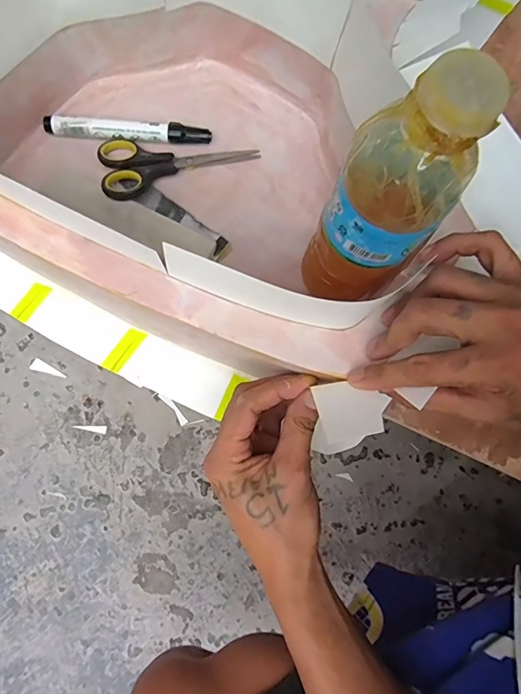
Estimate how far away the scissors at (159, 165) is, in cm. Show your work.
Opposite edges: (99, 146), (259, 158)
Real size parallel to the image plane ≈ 13.7 cm
Apparent size = √((259 − 99)² + (158 − 146)²) = 160 px
Focal length ≈ 440 px
Distance = focal length × real size / apparent size = 440 × 13.7 / 160 = 37.7 cm
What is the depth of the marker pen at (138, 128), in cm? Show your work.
Opposite edges: (43, 126), (212, 135)
Real size parallel to the image plane ≈ 14.8 cm
Apparent size = √((212 − 43)² + (135 − 126)²) = 169 px
Distance = focal length × real size / apparent size = 440 × 14.8 / 169 = 38.5 cm
